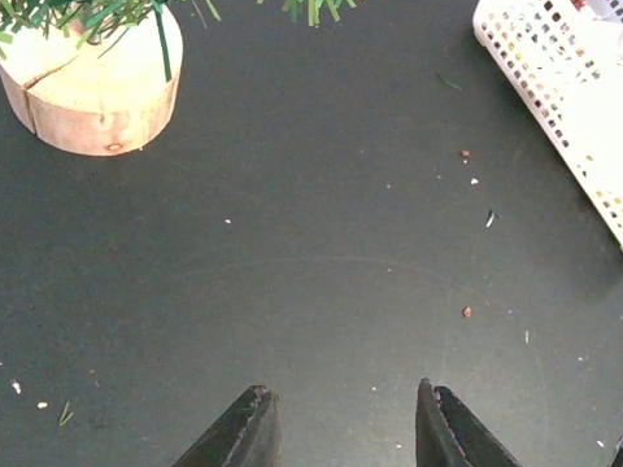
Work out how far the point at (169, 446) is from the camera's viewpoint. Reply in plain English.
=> The range from the camera to the point at (169, 446) is 27.4 centimetres.
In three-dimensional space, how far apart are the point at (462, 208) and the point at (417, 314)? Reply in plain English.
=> Measured point to point, the point at (462, 208) and the point at (417, 314) are 9.8 centimetres apart.
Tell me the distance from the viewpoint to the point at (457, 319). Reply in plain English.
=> Looking through the camera, the point at (457, 319) is about 35.6 centimetres away.
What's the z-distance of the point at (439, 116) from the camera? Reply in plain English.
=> The point at (439, 116) sits 41.2 centimetres from the camera.
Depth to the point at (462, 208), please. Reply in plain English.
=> The estimated depth of the point at (462, 208) from the camera is 39.0 centimetres.
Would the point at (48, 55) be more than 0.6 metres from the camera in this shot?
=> no
